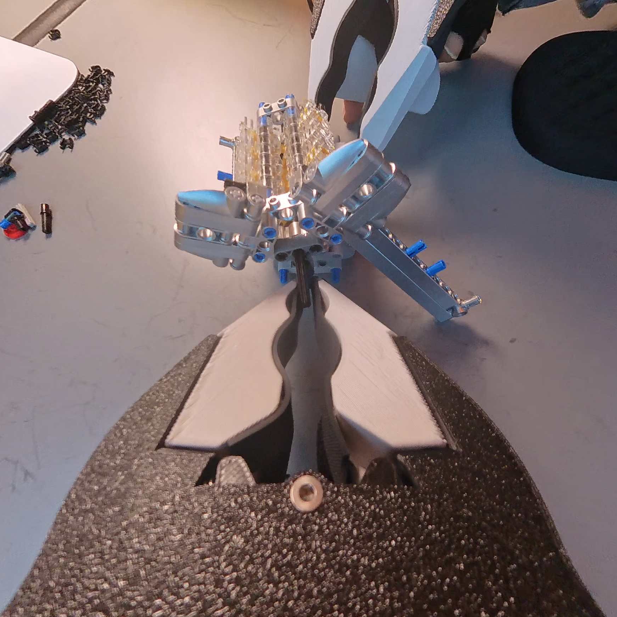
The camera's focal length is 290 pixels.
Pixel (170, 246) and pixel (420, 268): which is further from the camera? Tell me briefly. Ranking pixel (170, 246) and pixel (420, 268) by depth, the farther comes out as pixel (170, 246).
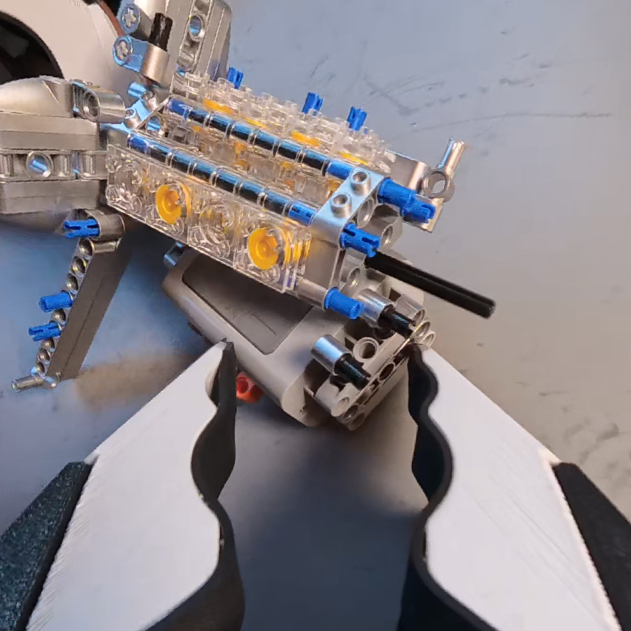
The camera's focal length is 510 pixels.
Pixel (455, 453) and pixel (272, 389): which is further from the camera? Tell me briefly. Ranking pixel (455, 453) and pixel (272, 389) by depth, the farther comes out as pixel (272, 389).
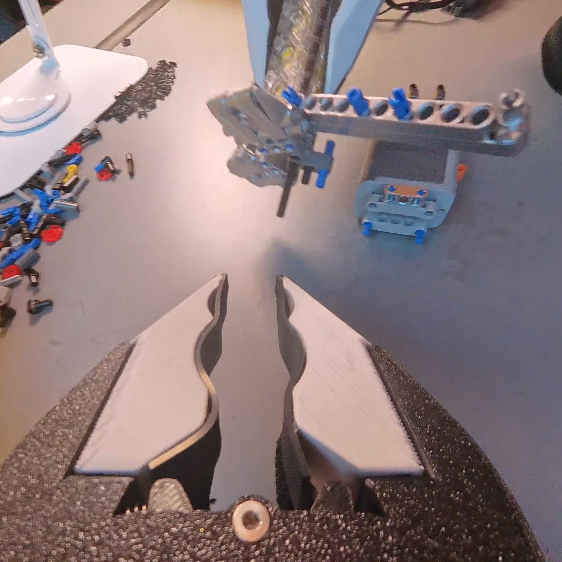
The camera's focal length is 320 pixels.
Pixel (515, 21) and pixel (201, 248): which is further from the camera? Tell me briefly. Ranking pixel (515, 21) and pixel (201, 248) by depth, the farther comes out as pixel (515, 21).
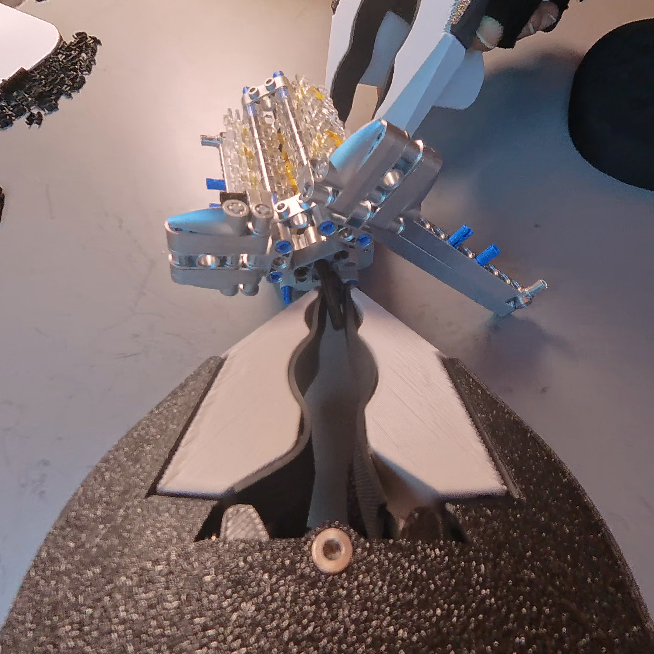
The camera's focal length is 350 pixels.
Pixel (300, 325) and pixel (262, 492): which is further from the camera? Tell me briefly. Ranking pixel (300, 325) and pixel (262, 492) by depth, the farther comes out as pixel (300, 325).
